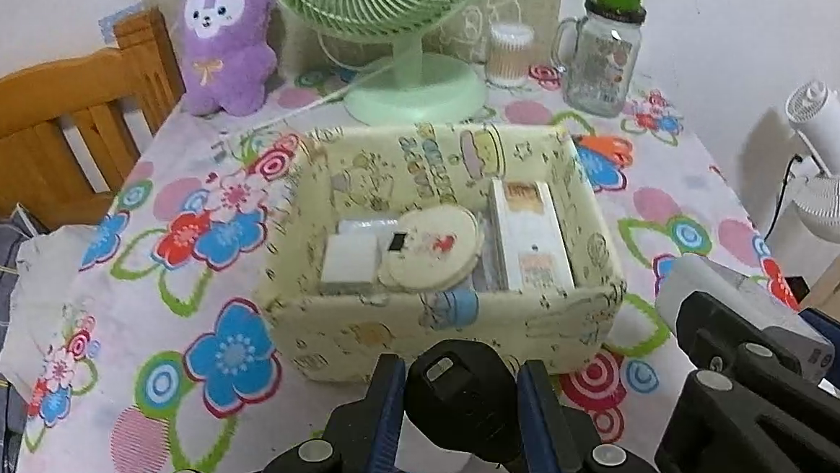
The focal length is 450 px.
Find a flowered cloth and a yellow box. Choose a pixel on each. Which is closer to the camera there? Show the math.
Flowered cloth: at (164, 372), depth ≈ 27.4 cm
Yellow box: at (345, 170), depth ≈ 32.5 cm
Depths: 27.4 < 32.5
Closer to the camera: flowered cloth
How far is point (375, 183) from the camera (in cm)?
33.4
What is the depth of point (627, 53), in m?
0.436
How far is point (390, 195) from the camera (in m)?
0.341
